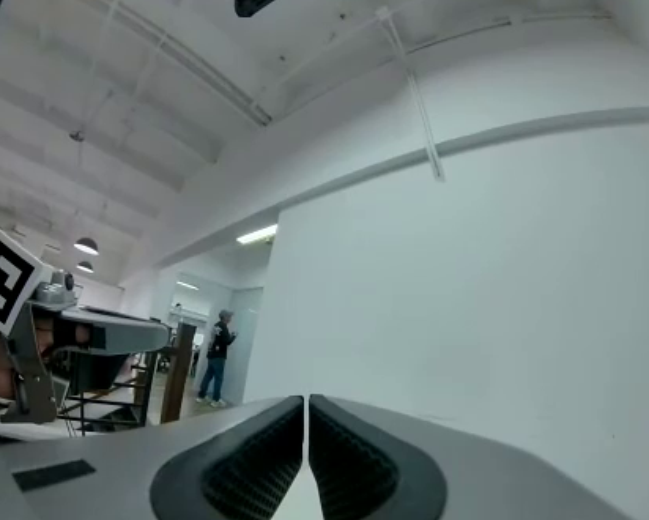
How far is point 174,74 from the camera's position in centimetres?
193.8

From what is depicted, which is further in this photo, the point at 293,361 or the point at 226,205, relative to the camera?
the point at 226,205

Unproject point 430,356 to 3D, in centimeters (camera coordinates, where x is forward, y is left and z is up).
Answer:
(73.4, -36.6, -32.3)

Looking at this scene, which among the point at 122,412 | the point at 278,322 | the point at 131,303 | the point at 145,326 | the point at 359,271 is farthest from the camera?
the point at 131,303

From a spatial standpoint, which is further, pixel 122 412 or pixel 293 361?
pixel 122 412

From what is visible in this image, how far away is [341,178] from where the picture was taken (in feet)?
4.209

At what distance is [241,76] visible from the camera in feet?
6.245

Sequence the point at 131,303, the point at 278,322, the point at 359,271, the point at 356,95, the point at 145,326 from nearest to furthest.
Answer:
the point at 145,326 → the point at 359,271 → the point at 278,322 → the point at 356,95 → the point at 131,303

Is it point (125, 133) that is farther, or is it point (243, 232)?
point (125, 133)

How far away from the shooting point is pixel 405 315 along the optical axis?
0.846 meters

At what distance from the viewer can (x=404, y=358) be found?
2.569ft

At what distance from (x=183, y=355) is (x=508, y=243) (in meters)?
2.433

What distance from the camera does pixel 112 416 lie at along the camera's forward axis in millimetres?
1770

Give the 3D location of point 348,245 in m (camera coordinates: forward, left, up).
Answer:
(1.134, -0.117, 0.072)

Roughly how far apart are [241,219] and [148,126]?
2435 mm

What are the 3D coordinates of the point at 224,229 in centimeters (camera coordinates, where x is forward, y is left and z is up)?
(198.7, 88.3, 28.3)

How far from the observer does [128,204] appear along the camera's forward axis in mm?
3767

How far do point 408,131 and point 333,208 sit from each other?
568mm

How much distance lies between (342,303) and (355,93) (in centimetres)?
154.0

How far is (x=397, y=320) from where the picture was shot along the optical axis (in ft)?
2.809

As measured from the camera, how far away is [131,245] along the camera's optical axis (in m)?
4.996

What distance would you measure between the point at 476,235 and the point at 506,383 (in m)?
0.509

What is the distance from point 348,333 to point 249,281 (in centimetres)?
392.9
